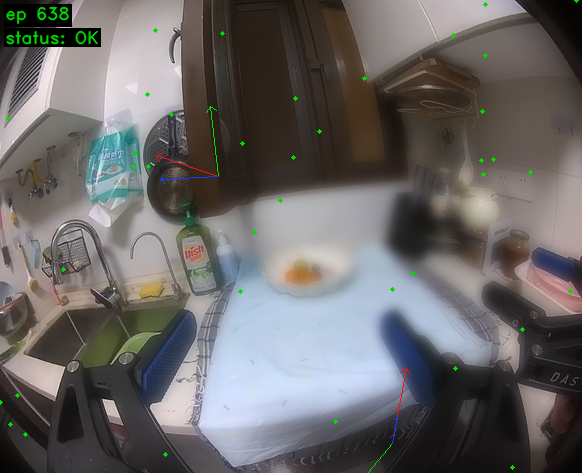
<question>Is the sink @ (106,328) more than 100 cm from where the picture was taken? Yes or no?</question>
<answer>no</answer>
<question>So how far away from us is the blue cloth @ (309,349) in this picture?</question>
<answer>I'd estimate 40.9 cm.</answer>
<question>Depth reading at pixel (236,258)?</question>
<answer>The camera is 78.4 cm from pixel (236,258).</answer>
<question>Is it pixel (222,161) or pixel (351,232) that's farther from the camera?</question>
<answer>Pixel (351,232) is further away.</answer>
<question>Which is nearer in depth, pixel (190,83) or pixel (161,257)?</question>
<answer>Pixel (190,83) sits closer.</answer>
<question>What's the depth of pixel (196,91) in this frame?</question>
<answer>Roughly 36.3 cm from the viewpoint.</answer>
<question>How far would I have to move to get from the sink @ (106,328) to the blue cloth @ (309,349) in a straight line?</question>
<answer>Around 70.9 cm.</answer>
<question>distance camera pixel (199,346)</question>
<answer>43.9 cm, roughly.</answer>
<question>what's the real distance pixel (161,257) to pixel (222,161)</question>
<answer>Just about 48.3 cm.</answer>
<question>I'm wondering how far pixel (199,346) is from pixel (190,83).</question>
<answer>About 58.5 cm apart.</answer>
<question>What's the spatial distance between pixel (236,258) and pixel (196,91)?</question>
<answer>The distance is about 56.2 cm.</answer>
